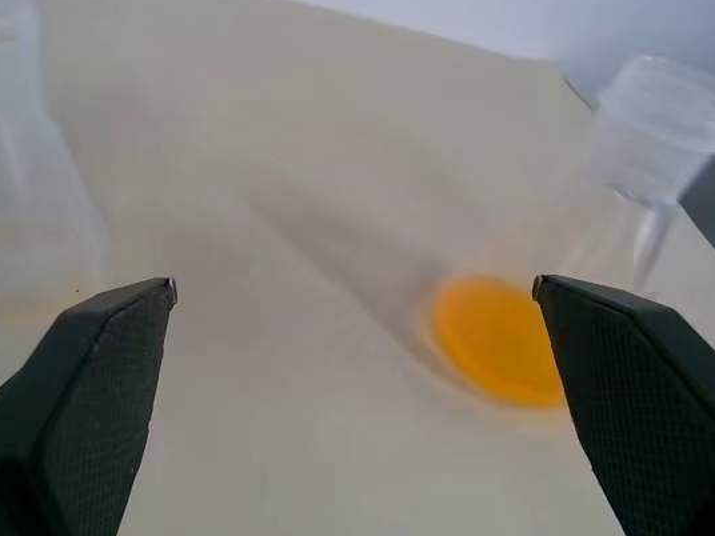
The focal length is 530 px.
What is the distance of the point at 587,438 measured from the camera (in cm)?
8.5

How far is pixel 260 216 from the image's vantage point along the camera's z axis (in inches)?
12.72

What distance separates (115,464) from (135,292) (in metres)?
0.027

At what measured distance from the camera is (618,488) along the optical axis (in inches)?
3.00

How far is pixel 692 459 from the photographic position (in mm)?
63

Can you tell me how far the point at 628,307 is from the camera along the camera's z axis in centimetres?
7.9

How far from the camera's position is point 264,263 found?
296 mm

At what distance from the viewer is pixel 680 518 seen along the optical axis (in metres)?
0.065

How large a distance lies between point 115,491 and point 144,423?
14mm

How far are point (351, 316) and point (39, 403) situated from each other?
237mm

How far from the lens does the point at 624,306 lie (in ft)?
0.260

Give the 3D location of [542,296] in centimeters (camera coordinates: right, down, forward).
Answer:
(3.5, 0.5, 10.3)

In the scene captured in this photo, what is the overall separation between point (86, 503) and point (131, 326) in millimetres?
25

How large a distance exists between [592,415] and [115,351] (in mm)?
71

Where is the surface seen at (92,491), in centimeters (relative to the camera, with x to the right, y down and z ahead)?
(-3.3, 2.8, 6.3)

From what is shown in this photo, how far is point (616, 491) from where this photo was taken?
77 mm

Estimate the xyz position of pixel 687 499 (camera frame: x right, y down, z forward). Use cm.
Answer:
(3.9, 2.7, 6.4)

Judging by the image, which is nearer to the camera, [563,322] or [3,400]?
[3,400]
